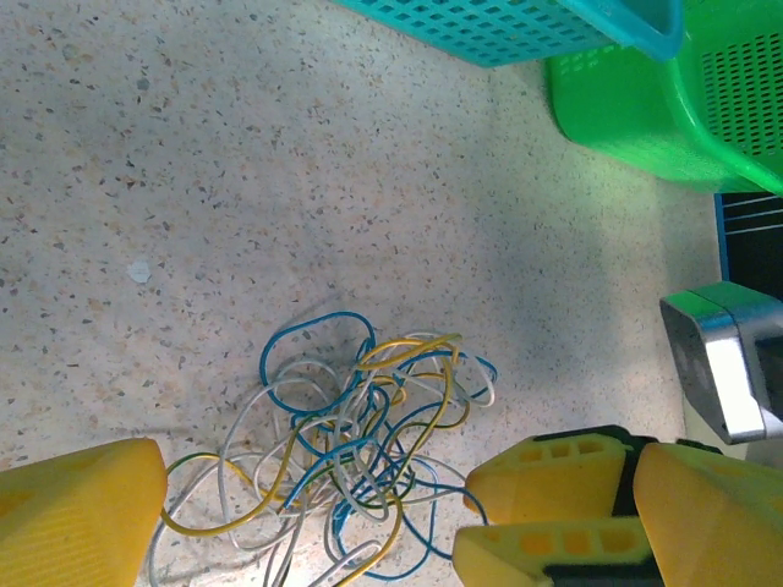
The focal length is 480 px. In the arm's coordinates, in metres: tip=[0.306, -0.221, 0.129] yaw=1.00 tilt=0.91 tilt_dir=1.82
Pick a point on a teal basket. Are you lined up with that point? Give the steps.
Teal basket: pixel (491, 33)
Spot straight below the gripper: (196, 414)
Gap right in the image ≈ 0.122 m
Gap up in the image ≈ 0.190 m
Image right, in the arm's axes = (cos(yaw), sin(yaw)) = (cos(1.00), sin(1.00)) = (0.540, 0.841)
Image up, in the arm's axes = (-sin(yaw), cos(yaw)) = (-0.841, 0.540)
Move = gap right × image right + gap up × image up = 0.122 × (0.540, 0.841) + 0.190 × (-0.841, 0.540) = (-0.094, 0.205) m
New position = tip + move = (0.306, -0.221) + (-0.094, 0.205) = (0.212, -0.016) m
Length of the move = √((-0.094)² + 0.205²) = 0.226 m
Lined up (within 0.02 m)? 0.226 ≥ 0.02, so no
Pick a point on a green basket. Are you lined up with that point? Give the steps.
Green basket: pixel (694, 119)
Spot straight below the gripper: (196, 414)
Gap right in the image ≈ 0.239 m
Gap up in the image ≈ 0.161 m
Image right, in the arm's axes = (cos(yaw), sin(yaw)) = (cos(1.00), sin(1.00)) = (0.540, 0.841)
Image up, in the arm's axes = (-sin(yaw), cos(yaw)) = (-0.841, 0.540)
Move = gap right × image right + gap up × image up = 0.239 × (0.540, 0.841) + 0.161 × (-0.841, 0.540) = (-0.006, 0.288) m
New position = tip + move = (0.306, -0.221) + (-0.006, 0.288) = (0.300, 0.067) m
Length of the move = √((-0.006)² + 0.288²) = 0.288 m
Lined up (within 0.02 m)? 0.288 ≥ 0.02, so no
